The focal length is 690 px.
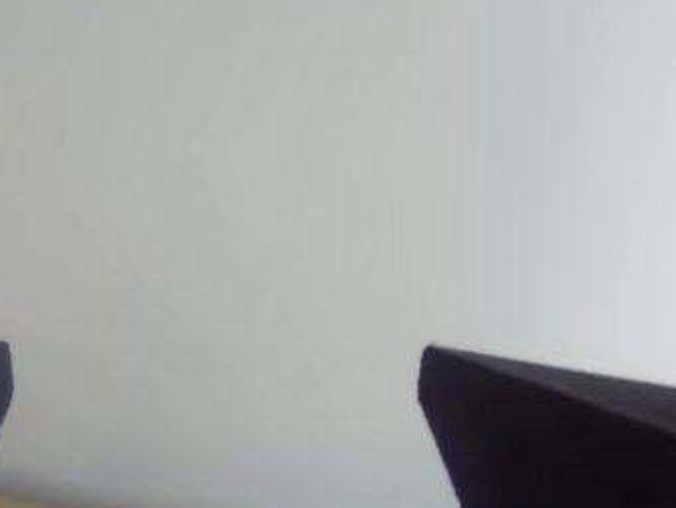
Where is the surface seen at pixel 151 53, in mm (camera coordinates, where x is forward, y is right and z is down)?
(600, -169, -184)

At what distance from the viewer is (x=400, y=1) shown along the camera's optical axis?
0.625m

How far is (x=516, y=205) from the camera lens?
0.675 m

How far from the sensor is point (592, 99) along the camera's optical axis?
669mm

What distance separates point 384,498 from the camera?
2.342 feet

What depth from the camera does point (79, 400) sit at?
0.650 metres

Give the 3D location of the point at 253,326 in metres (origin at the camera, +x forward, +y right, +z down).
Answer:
(0.659, -0.080, 0.070)

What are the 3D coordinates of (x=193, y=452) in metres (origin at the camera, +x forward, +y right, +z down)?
(0.675, -0.141, 0.204)

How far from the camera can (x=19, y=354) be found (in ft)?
2.077

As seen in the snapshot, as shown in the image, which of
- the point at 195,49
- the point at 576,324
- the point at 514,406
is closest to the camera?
the point at 514,406

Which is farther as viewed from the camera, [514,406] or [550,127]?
[550,127]

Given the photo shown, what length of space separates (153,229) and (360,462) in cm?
31.9

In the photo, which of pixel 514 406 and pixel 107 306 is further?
pixel 107 306

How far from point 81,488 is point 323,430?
10.32 inches

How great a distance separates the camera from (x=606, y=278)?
705 millimetres

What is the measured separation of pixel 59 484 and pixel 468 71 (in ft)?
1.944

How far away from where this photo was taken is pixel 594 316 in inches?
28.01

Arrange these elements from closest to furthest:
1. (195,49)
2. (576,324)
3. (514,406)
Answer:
(514,406), (195,49), (576,324)

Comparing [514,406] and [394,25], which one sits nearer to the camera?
[514,406]

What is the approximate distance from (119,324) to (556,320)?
44.5 centimetres

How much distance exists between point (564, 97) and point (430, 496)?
43.8cm

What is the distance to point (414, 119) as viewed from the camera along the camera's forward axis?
645 mm

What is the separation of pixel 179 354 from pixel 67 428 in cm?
14.6
